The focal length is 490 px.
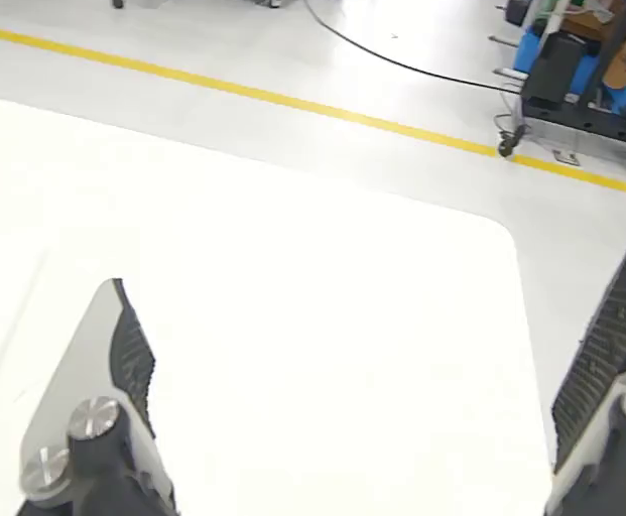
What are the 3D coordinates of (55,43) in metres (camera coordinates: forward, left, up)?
(2.133, 1.143, 0.959)

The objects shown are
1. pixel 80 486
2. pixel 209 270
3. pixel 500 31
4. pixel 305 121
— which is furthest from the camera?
pixel 500 31

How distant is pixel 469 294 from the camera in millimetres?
399

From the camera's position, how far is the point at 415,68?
271.6 cm

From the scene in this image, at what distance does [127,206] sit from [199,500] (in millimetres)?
254

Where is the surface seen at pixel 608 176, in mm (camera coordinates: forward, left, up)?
(2101, -1345, 372)

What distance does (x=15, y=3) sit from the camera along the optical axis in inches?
92.53

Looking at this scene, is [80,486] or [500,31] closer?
[80,486]

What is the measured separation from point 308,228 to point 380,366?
148 mm

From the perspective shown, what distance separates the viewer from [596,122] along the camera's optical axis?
2175 millimetres

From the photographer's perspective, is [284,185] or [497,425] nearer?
[497,425]

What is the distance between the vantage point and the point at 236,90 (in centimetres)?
212.8

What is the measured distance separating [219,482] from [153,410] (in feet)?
0.20

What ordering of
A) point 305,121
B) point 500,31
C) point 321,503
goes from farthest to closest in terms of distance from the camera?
1. point 500,31
2. point 305,121
3. point 321,503

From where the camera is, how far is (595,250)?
5.493ft

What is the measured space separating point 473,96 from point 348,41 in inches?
32.17

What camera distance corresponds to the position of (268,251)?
0.40 m

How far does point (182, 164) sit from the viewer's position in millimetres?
473

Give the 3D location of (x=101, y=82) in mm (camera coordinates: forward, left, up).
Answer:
(1969, 861, 723)

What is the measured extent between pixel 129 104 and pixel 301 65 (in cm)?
95.5

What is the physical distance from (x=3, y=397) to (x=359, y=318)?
23.6 centimetres

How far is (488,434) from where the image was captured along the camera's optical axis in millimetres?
312

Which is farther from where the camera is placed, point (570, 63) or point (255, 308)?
point (570, 63)
